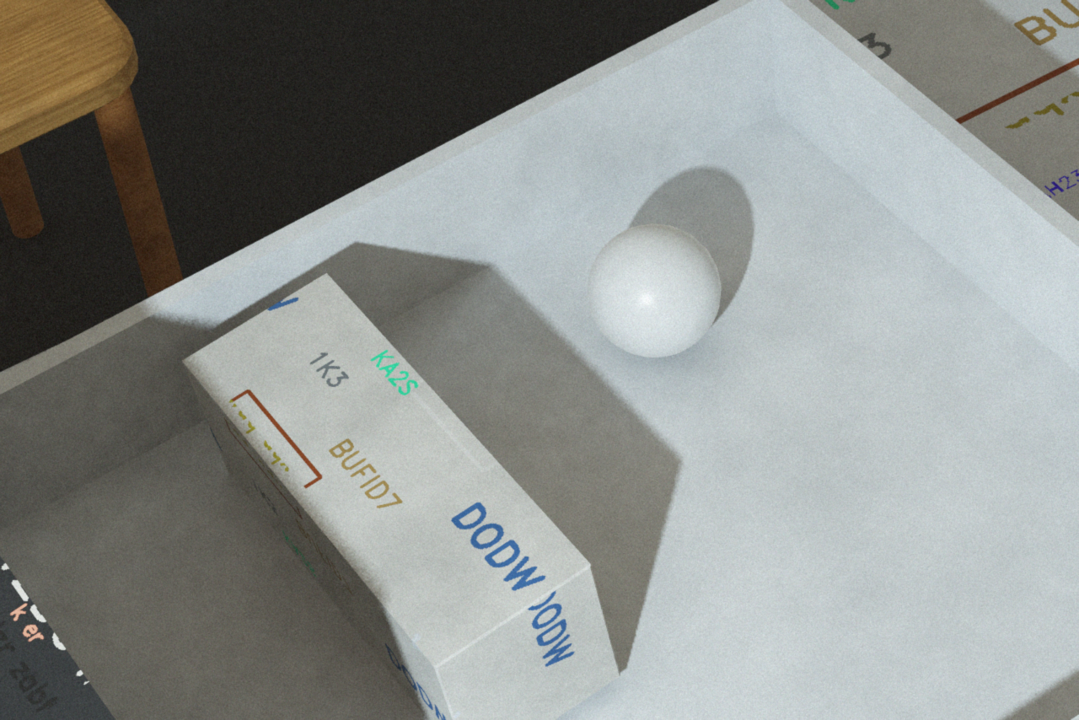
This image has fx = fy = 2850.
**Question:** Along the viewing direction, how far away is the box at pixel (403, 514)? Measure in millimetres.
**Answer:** 1076

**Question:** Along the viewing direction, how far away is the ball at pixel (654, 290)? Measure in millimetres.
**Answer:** 1181

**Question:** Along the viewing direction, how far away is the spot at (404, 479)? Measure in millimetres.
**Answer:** 1087

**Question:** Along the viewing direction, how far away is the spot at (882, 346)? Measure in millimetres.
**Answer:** 1212

